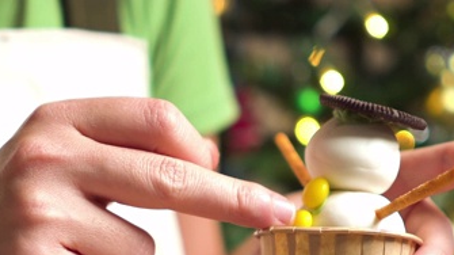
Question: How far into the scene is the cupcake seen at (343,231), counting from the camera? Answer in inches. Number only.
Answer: 21.4

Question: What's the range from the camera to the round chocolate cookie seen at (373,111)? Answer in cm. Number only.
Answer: 55.4

